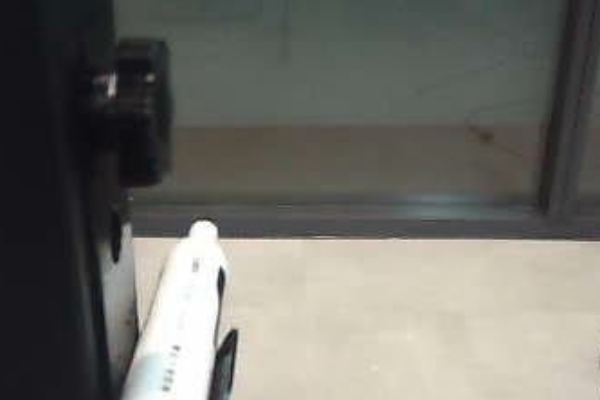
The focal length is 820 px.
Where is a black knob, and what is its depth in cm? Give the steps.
Position in the image: (130, 107)
Edges: (131, 38), (131, 186)
Apparent span = 186 - 38 = 148 px
Actual span ~ 2.1 cm
Depth = focal length * actual span / apparent span = 820 * 2.1 / 148 = 11.6 cm
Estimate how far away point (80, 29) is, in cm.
11.2
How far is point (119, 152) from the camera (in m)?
0.117
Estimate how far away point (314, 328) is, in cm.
159.3
